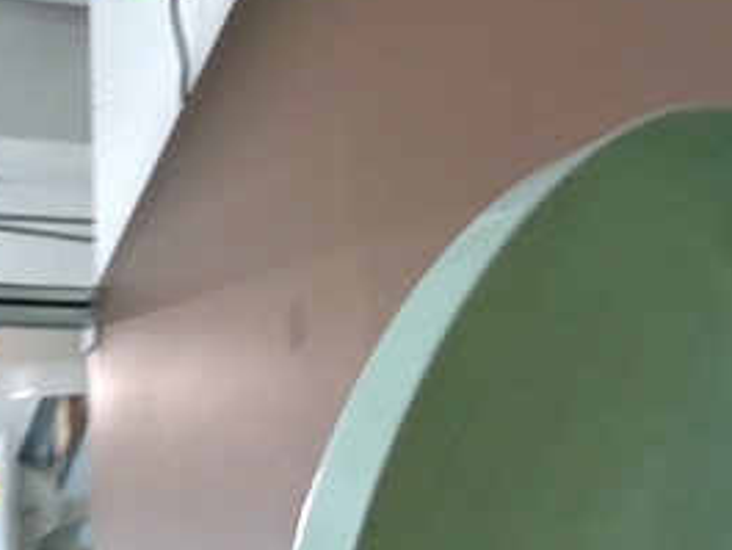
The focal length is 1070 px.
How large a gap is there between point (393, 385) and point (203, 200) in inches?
28.26

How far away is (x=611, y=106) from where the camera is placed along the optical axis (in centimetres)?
36.3

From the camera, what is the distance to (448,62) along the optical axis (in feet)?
1.546

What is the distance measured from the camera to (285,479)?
643mm

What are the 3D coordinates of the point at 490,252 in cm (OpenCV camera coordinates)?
(1.8, -0.3, 15.5)

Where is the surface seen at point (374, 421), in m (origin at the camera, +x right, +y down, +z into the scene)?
(0.001, 0.020, 0.149)

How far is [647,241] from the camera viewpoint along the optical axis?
190 mm

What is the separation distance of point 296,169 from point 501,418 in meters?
0.481

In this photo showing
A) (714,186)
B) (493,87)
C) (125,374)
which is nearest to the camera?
(714,186)

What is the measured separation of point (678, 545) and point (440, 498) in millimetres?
65

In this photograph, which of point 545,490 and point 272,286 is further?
point 272,286

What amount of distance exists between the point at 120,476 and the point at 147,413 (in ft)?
0.481

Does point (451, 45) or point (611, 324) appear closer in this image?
point (611, 324)

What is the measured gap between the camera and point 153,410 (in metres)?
0.974

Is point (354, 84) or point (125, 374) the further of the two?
point (125, 374)

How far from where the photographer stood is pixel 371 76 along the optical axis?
549 millimetres

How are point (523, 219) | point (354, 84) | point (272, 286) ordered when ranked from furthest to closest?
point (272, 286)
point (354, 84)
point (523, 219)

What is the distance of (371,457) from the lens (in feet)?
0.473

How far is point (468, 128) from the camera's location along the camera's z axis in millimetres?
452

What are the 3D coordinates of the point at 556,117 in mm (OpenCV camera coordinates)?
(70, -58, 393)

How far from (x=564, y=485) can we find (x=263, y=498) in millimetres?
505

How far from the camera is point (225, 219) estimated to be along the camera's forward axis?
79.0cm

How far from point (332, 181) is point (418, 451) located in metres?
0.427
